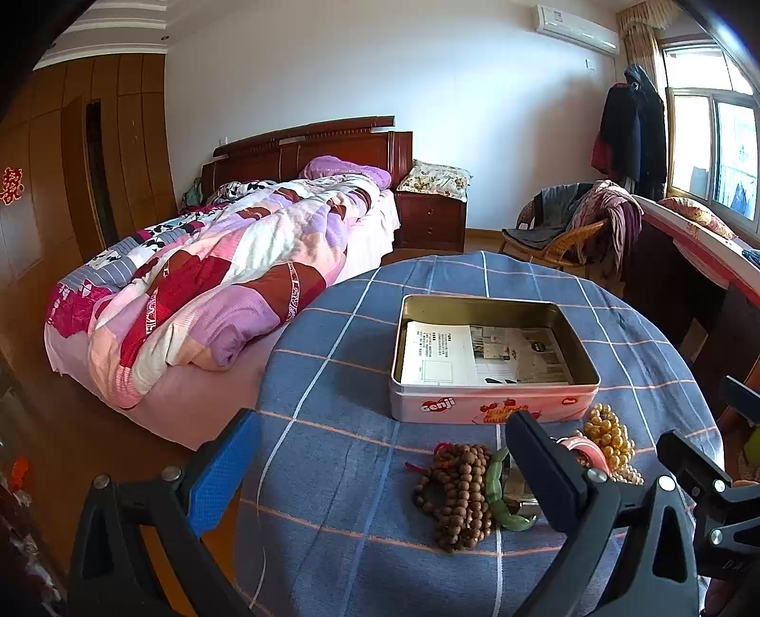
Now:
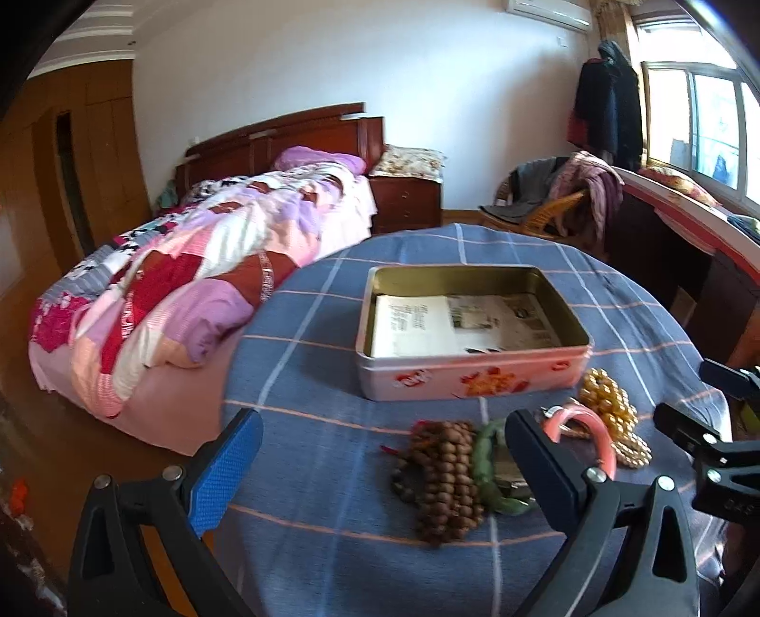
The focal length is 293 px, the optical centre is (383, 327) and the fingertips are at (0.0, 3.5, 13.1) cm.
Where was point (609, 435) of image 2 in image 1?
[607, 466]
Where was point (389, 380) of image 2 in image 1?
[417, 405]
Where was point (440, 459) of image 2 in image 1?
[459, 478]
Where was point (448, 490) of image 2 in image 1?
[463, 505]
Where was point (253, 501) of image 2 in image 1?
[287, 506]
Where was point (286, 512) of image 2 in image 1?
[317, 517]
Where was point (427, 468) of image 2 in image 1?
[447, 485]
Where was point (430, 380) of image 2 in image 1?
[453, 407]
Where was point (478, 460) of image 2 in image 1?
[490, 480]
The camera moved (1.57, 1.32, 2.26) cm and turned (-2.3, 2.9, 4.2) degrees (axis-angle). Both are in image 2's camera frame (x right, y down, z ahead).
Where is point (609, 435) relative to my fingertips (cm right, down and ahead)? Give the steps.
Match in image 1: (607, 466)
Lens distortion: too large to triangulate
Estimated depth ≈ 15.9 cm
Right of the camera ≈ 16.9 cm
Down from the camera ≈ 8.1 cm
From the fingertips = (right, down, depth) - fingertips = (16.9, 8.1, 15.9) - (0.0, 3.5, 13.1) = (16.9, 4.6, 2.8) cm
Is that point where the fingertips would close? no
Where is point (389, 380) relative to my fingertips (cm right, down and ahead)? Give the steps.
Match in image 1: (417, 405)
Lens distortion: small
With the camera's turn undone = (417, 405) rotated by (2.3, -2.9, -4.2) degrees = (407, 390)
Shift in x = 407 - 389 = 18 px
Pixels from centre = 407 - 383 = 24 px
Depth = (focal length · move right - pixels from centre · move ahead) / shift = (293 · 1.57 - 24 · 2.26) / 18 = (460.01 - 54.24) / 18 = 405.77 / 18 = 22.5 cm
Right of the camera = (x - centre x) · depth / focal length = (389 - 383) · 22.5 / 293 = 0.5 cm
Down from the camera = (y - centre y) · depth / focal length = (380 - 327) · 22.5 / 293 = 4.1 cm
From the fingertips = (right, down, depth) - fingertips = (0.5, 4.1, 22.5) - (0.0, 3.5, 13.1) = (0.5, 0.6, 9.4) cm
Is that point where the fingertips would close? no
